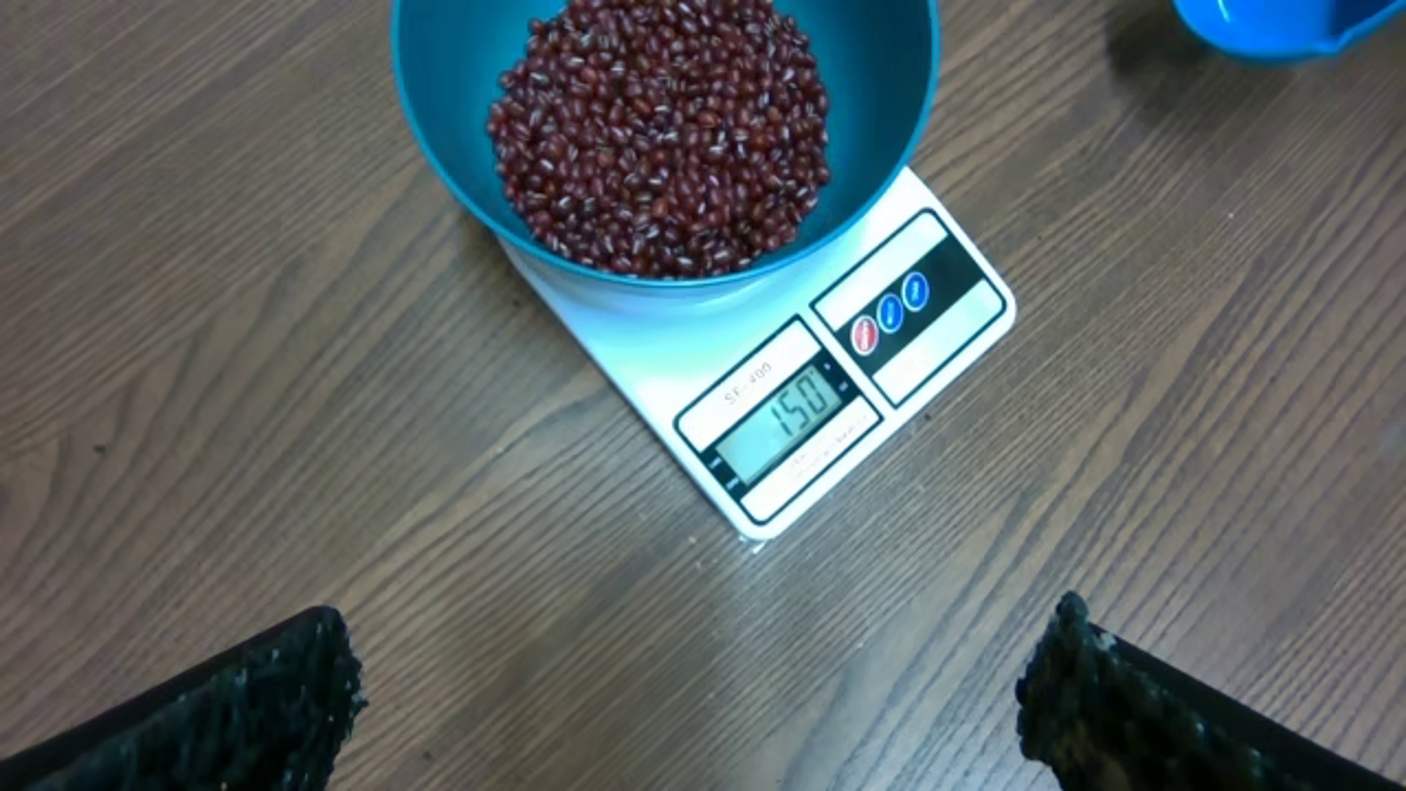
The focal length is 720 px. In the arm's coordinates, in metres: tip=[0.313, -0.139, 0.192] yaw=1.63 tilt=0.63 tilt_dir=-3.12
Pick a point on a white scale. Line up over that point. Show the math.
White scale: at (774, 374)
Where the gripper would land: (687, 566)
Error right in the image ≈ 0.034 m
Error up in the image ≈ 0.076 m
Image right, in the arm's axes = (cos(yaw), sin(yaw)) = (cos(1.63), sin(1.63)) = (-0.059, 0.998)
Image up, in the arm's axes = (-sin(yaw), cos(yaw)) = (-0.998, -0.059)
Move = error right × image right + error up × image up = 0.034 × (-0.059, 0.998) + 0.076 × (-0.998, -0.059) = (-0.078, 0.029) m
Target = tip + move = (0.313, -0.139) + (-0.078, 0.029) = (0.235, -0.110) m
Length of the move = √((-0.078)² + 0.029²) = 0.083 m
Already lined up (within 0.02 m)? 0.083 ≥ 0.02, so no
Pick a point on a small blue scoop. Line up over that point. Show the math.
Small blue scoop: at (1306, 34)
Where the gripper would land: (687, 566)
Error right in the image ≈ 0.252 m
Error up in the image ≈ 0.217 m
Image right, in the arm's axes = (cos(yaw), sin(yaw)) = (cos(1.63), sin(1.63)) = (-0.059, 0.998)
Image up, in the arm's axes = (-sin(yaw), cos(yaw)) = (-0.998, -0.059)
Move = error right × image right + error up × image up = 0.252 × (-0.059, 0.998) + 0.217 × (-0.998, -0.059) = (-0.231, 0.239) m
Target = tip + move = (0.313, -0.139) + (-0.231, 0.239) = (0.082, 0.100) m
Length of the move = √((-0.231)² + 0.239²) = 0.332 m
Already lined up (within 0.02 m)? 0.332 ≥ 0.02, so no
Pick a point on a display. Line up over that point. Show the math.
Display: at (794, 414)
Where the gripper would land: (687, 566)
Error right in the image ≈ 0.042 m
Error up in the image ≈ 0.061 m
Image right, in the arm's axes = (cos(yaw), sin(yaw)) = (cos(1.63), sin(1.63)) = (-0.059, 0.998)
Image up, in the arm's axes = (-sin(yaw), cos(yaw)) = (-0.998, -0.059)
Move = error right × image right + error up × image up = 0.042 × (-0.059, 0.998) + 0.061 × (-0.998, -0.059) = (-0.063, 0.038) m
Target = tip + move = (0.313, -0.139) + (-0.063, 0.038) = (0.250, -0.101) m
Length of the move = √((-0.063)² + 0.038²) = 0.074 m
Already lined up (within 0.02 m)? 0.074 ≥ 0.02, so no
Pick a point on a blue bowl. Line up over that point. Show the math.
Blue bowl: at (455, 36)
Where the gripper would land: (687, 566)
Error right in the image ≈ -0.082 m
Error up in the image ≈ 0.179 m
Image right, in the arm's axes = (cos(yaw), sin(yaw)) = (cos(1.63), sin(1.63)) = (-0.059, 0.998)
Image up, in the arm's axes = (-sin(yaw), cos(yaw)) = (-0.998, -0.059)
Move = error right × image right + error up × image up = -0.082 × (-0.059, 0.998) + 0.179 × (-0.998, -0.059) = (-0.174, -0.092) m
Target = tip + move = (0.313, -0.139) + (-0.174, -0.092) = (0.139, -0.231) m
Length of the move = √((-0.174)² + (-0.092)²) = 0.197 m
Already lined up (within 0.02 m)? 0.197 ≥ 0.02, so no
